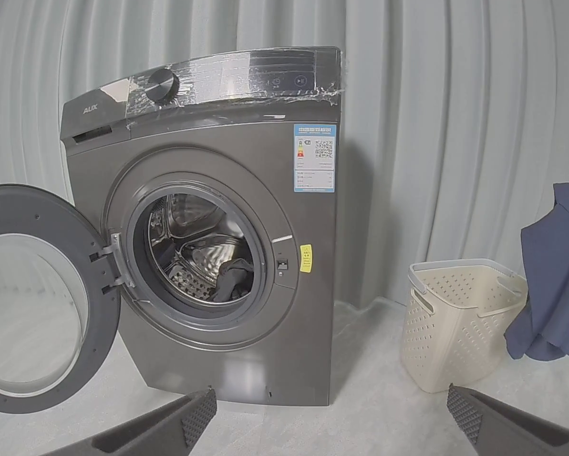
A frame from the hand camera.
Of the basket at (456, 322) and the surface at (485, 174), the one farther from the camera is the surface at (485, 174).
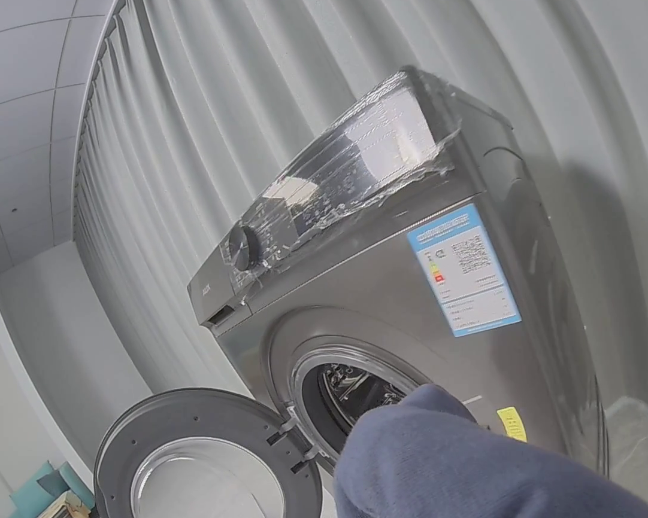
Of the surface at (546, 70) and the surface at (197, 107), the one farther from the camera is the surface at (197, 107).
